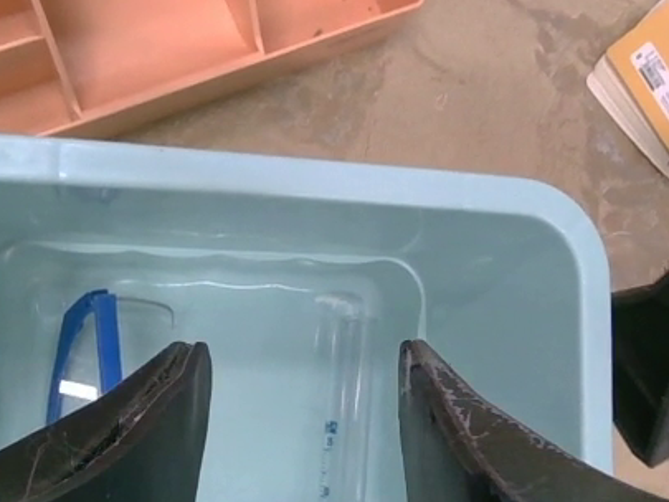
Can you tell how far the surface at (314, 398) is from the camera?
331 millimeters

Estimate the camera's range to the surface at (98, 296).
297 millimeters

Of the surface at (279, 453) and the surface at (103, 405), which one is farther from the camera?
the surface at (279, 453)

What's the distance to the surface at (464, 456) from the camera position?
85 millimeters

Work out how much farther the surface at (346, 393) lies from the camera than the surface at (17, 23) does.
56 millimeters

